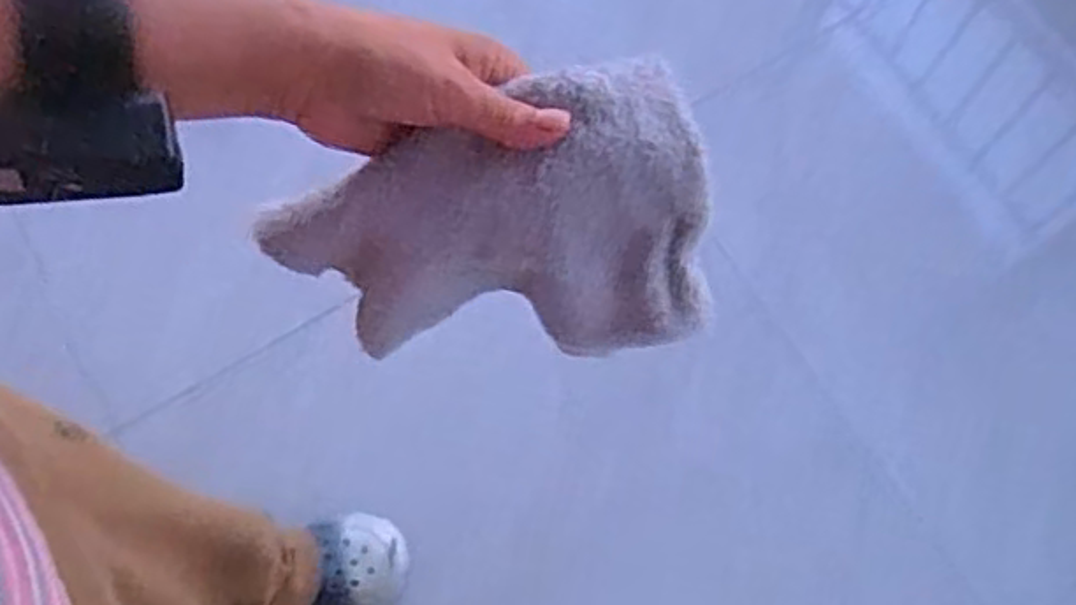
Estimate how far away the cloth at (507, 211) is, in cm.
44.3
